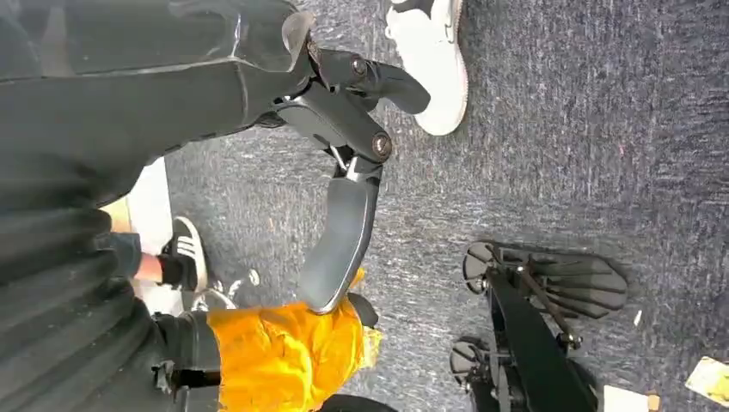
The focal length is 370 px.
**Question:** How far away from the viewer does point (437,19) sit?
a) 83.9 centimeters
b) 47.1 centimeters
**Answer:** b)

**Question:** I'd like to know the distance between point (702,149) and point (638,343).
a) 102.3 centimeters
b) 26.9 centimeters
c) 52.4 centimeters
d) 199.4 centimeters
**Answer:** b)

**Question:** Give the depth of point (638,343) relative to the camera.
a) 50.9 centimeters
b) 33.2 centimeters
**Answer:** a)

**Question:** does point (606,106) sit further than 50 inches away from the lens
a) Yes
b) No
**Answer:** b)

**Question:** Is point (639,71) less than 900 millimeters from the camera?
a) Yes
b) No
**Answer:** a)

